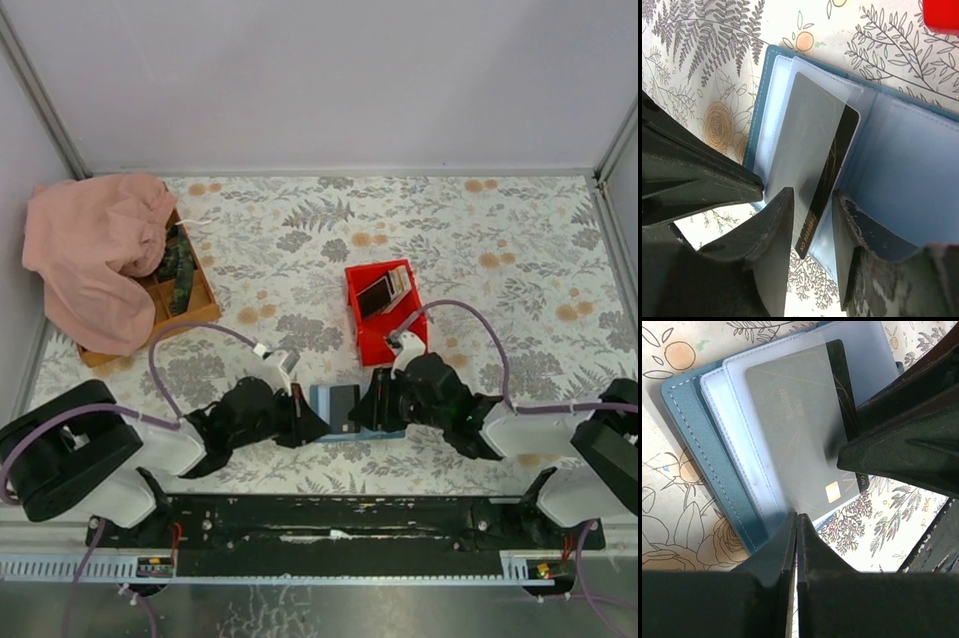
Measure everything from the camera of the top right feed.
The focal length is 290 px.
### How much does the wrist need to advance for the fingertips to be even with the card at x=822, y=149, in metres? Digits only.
0.016

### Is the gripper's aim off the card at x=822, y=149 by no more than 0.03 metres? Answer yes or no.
yes

